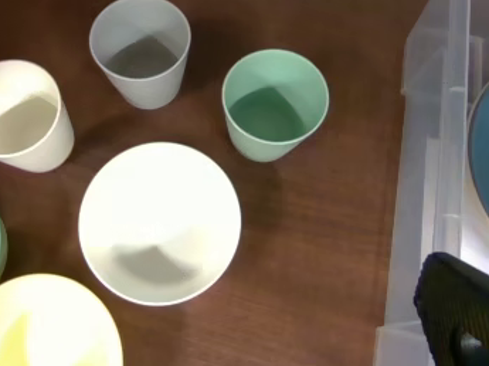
To stop the green cup at (277, 88) from being pushed sideways into the white cup at (12, 118), which side of the green cup at (277, 88) should a stopper go on, left or right, as the camera sees it?
Answer:
Left.
If a scanner read the photo column by column starting from the right, which would it reach first: the white cup at (12, 118) or the green cup at (277, 88)?
Answer:
The green cup.
